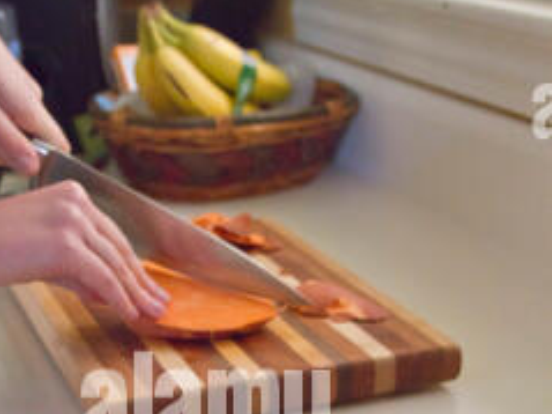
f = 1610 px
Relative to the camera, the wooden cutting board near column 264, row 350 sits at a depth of one hundred five centimetres.
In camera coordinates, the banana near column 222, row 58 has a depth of one hundred forty-four centimetres.
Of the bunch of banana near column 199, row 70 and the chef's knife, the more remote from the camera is the bunch of banana.
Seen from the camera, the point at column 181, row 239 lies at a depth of one hundred nine centimetres.
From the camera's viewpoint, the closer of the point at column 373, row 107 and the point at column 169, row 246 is the point at column 169, row 246.
